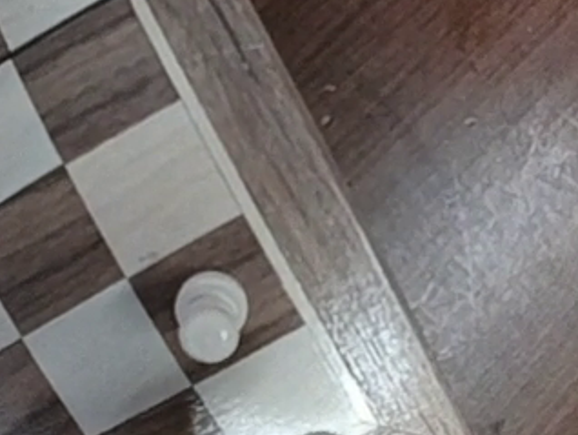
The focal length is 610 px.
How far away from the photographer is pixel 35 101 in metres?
0.131

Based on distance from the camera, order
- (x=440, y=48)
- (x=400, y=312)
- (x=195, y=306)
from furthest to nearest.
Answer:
(x=440, y=48) > (x=400, y=312) > (x=195, y=306)

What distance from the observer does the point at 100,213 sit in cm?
13.5

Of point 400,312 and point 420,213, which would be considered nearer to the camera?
point 400,312

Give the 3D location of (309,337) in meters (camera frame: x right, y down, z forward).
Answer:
(0.005, 0.028, 0.142)

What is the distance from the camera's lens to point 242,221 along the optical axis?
0.453 ft

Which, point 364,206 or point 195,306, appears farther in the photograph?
point 364,206

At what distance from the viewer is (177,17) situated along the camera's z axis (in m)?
0.132

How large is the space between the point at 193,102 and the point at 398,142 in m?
0.061

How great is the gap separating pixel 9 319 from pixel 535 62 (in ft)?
0.523

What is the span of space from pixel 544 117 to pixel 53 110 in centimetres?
13.5

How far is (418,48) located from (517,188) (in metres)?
0.050

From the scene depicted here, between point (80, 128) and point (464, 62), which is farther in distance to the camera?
point (464, 62)

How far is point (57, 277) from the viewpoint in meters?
0.135

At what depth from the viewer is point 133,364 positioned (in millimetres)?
138

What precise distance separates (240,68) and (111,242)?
1.93 inches

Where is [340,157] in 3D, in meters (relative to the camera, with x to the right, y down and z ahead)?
(0.014, -0.016, 0.164)

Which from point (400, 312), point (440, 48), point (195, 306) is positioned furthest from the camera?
point (440, 48)

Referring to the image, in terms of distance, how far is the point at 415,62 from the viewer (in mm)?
164

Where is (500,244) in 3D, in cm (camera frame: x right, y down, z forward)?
(6.2, 0.8, 17.1)

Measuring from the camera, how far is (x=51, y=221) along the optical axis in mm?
134

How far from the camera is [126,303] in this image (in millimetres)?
137

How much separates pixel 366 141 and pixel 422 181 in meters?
0.019
